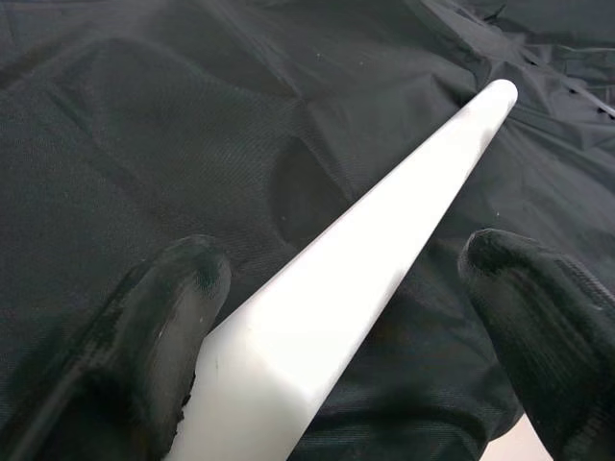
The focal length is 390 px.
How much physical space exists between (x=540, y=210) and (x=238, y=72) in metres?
0.195

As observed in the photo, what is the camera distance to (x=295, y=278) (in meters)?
0.121

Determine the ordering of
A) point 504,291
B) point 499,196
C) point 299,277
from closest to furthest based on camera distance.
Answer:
point 504,291
point 299,277
point 499,196

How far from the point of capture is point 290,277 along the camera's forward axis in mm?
122

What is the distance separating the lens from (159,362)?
0.209ft

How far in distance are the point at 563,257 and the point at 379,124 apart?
17.0cm

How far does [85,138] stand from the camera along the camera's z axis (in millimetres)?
159

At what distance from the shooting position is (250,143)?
18.4 cm

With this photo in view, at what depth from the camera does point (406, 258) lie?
144mm

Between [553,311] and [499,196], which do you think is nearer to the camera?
[553,311]

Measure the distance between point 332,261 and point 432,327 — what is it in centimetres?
5.4

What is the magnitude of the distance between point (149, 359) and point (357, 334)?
2.78 inches

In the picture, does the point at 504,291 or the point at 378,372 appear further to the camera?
the point at 378,372

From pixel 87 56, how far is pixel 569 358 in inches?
9.16

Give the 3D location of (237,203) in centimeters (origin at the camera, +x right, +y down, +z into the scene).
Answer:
(-3.0, -1.1, 15.7)

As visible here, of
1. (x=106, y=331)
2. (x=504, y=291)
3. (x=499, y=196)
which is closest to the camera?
(x=106, y=331)

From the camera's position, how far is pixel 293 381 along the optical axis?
0.333ft

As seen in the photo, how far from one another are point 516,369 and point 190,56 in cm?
21.8

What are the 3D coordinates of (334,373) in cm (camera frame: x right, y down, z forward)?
(0.6, 4.0, 11.0)

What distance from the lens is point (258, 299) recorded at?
0.377ft

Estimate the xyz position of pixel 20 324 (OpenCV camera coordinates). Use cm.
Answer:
(-8.0, 2.6, 10.6)

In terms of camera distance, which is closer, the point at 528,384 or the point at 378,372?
the point at 528,384

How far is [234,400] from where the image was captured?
0.092 metres
